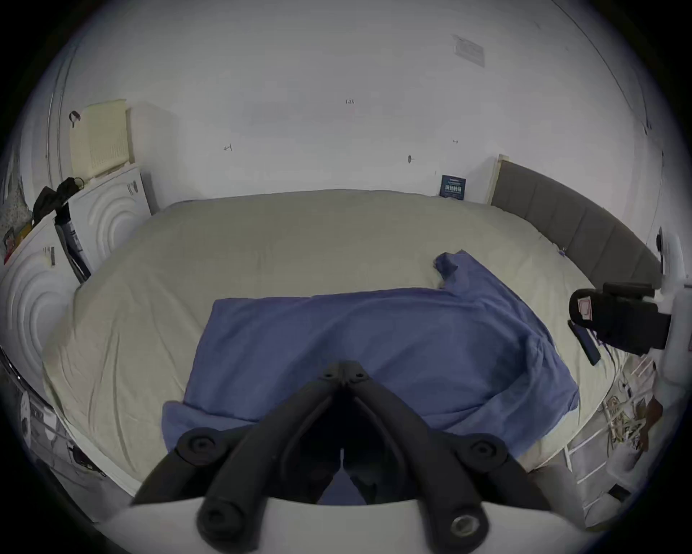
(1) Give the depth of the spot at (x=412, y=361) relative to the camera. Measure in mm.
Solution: About 266mm from the camera.
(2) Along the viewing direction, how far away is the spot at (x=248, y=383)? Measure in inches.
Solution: The spot at (x=248, y=383) sits about 9in away.
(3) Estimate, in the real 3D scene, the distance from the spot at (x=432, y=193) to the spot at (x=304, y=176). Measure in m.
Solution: I get 0.74m.
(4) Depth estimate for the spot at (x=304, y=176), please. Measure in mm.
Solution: 973mm.
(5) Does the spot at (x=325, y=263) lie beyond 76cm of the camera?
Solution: No
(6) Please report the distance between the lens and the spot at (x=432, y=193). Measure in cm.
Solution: 108cm.
